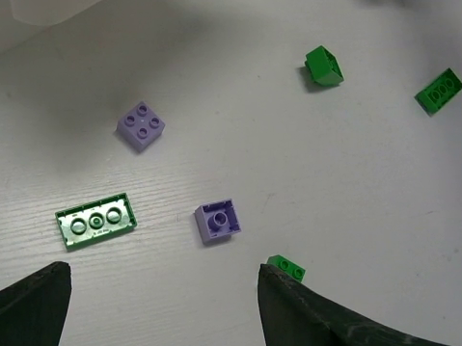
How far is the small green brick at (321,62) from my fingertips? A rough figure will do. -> 36 cm
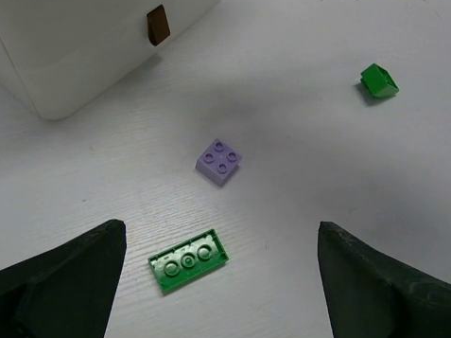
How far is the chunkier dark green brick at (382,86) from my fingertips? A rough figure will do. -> 35 cm
